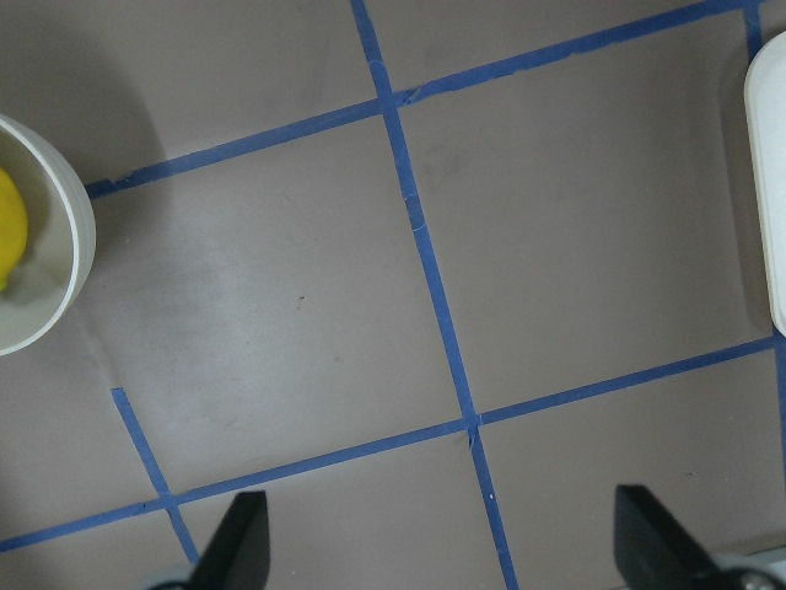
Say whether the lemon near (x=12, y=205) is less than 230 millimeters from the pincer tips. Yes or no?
No.
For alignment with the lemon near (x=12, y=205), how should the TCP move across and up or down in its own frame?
Left: 253 millimeters, up: 91 millimeters.
